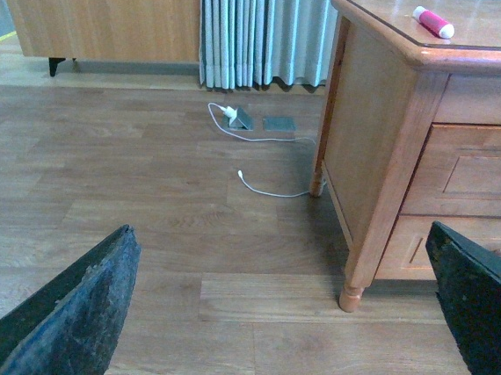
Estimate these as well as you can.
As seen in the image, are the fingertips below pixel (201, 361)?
No.
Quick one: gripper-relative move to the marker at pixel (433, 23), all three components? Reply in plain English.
22.0 centimetres right, 1.3 centimetres up and 37.2 centimetres forward in the hand's frame.
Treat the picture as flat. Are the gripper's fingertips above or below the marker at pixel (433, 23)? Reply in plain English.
The gripper's fingertips appear below the marker at pixel (433, 23) in the picture.
